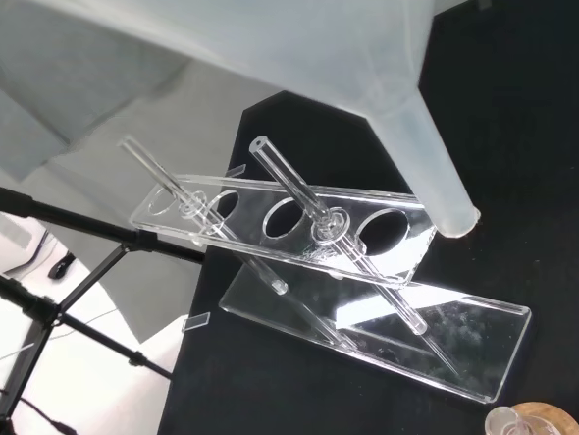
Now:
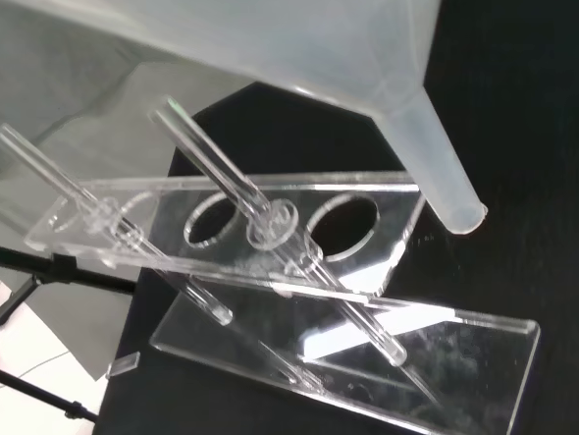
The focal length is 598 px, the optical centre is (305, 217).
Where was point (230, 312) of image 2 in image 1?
[285, 285]
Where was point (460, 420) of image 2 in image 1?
[465, 379]
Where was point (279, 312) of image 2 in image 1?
[326, 287]
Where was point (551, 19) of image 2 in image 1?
[571, 48]
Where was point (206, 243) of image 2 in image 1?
[280, 236]
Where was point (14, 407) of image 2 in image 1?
[73, 355]
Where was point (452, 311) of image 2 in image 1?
[464, 295]
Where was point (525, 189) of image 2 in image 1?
[533, 199]
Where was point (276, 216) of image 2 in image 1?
[333, 220]
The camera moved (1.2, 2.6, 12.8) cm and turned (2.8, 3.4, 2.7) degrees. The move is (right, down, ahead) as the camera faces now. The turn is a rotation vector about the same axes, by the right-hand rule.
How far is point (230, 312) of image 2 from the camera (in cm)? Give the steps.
In image 1: (285, 285)
Lens distortion: small
With the camera's turn undone = (285, 285) rotated by (-2.8, -3.4, -2.7) degrees = (253, 317)
Disparity in x = 253 - 230 = 23 px
Pixels from centre = 253 - 305 = -52 px
Depth = (focal length * move right - pixels from centre * move ahead) / disparity = (598 * 1.2 - (-52) * 12.8) / 23 = (717.6 - (-665.6)) / 23 = 1383.2 / 23 = 60.1 cm
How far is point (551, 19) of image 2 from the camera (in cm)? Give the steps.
In image 1: (571, 48)
Lens distortion: small
With the camera's turn undone = (571, 48) rotated by (-2.8, -3.4, -2.7) degrees = (519, 72)
Disparity in y = 72 - 19 = 53 px
Pixels from centre = 72 - 217 = -145 px
Depth = (focal length * move down - pixels from centre * move ahead) / disparity = (598 * 2.6 - (-145) * 12.8) / 53 = (1554.8 - (-1856)) / 53 = 3410.8 / 53 = 64.4 cm
